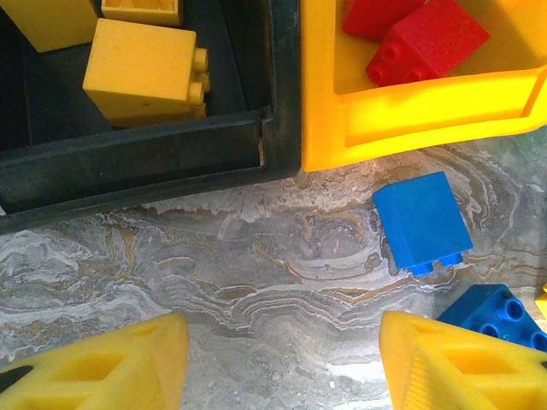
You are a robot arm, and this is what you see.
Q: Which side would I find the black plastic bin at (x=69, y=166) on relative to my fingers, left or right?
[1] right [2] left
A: [2]
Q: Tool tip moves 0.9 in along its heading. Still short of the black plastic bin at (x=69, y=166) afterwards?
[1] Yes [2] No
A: [1]
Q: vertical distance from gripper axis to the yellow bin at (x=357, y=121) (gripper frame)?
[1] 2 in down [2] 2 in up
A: [2]
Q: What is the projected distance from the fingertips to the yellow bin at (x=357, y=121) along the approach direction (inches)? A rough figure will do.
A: 2 in
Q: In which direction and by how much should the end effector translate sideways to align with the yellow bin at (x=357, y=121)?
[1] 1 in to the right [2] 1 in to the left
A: [1]
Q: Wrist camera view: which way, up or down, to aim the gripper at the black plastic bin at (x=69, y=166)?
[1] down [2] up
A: [2]
